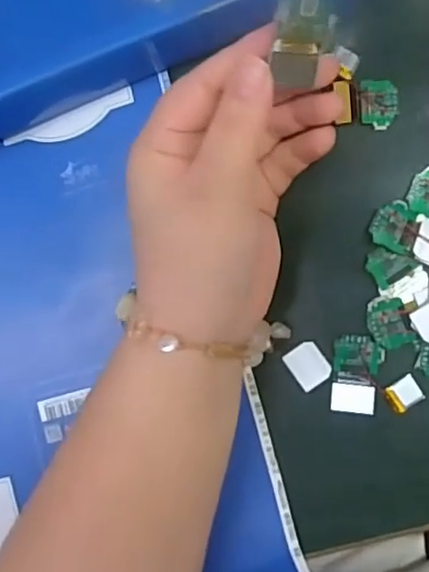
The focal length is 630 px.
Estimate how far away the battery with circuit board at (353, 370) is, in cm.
31.8
